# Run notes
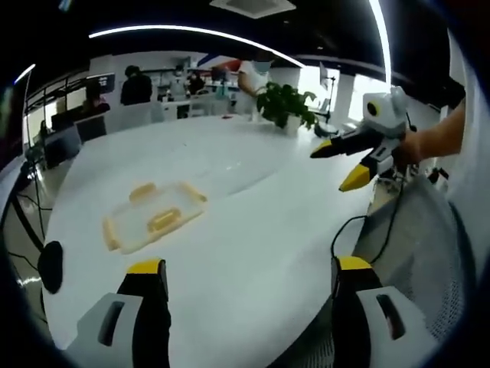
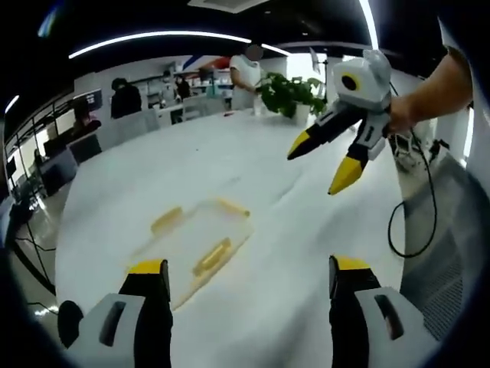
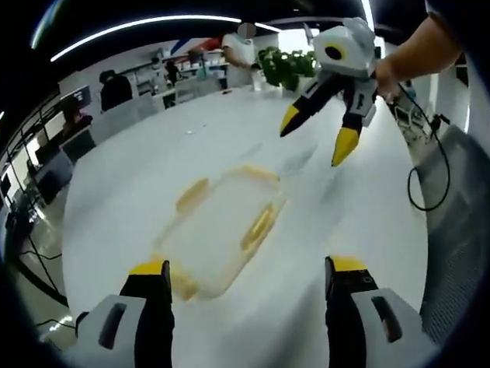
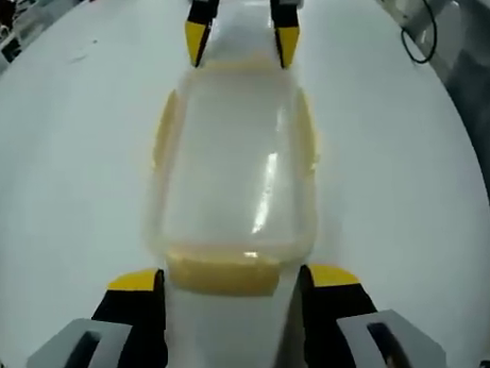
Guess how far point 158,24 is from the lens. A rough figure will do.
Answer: about 285 mm
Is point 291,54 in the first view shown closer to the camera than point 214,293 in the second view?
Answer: no
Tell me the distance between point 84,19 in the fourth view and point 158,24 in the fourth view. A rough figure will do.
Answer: about 391 mm
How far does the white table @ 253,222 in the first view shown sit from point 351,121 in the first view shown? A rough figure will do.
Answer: about 5732 mm
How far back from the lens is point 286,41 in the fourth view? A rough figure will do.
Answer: about 180 mm
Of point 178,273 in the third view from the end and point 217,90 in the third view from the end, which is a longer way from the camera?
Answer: point 217,90 in the third view from the end
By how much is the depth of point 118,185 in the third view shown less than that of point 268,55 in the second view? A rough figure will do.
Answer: 4483 mm
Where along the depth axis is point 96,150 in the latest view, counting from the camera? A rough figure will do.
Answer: about 172 mm
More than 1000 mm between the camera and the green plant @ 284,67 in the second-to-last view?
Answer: no
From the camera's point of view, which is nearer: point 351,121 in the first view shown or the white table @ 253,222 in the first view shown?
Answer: the white table @ 253,222 in the first view shown
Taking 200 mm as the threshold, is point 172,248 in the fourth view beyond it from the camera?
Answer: no
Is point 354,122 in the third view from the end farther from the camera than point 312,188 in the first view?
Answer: no
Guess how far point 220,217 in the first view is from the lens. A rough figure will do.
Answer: about 274 mm
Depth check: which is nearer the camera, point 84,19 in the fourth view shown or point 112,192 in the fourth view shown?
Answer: point 112,192 in the fourth view shown
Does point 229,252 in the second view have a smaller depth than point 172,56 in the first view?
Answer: yes
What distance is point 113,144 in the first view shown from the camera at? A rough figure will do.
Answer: about 543 mm
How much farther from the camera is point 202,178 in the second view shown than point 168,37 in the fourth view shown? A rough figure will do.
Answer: 95 mm
